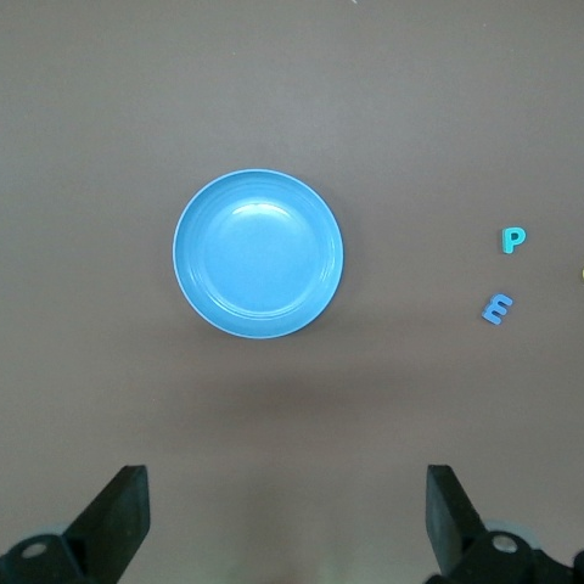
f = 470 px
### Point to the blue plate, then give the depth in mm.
(258,254), 568mm

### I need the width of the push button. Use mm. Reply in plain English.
I can't tell, because I don't see any push button.

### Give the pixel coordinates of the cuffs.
The camera can't see the cuffs from here.

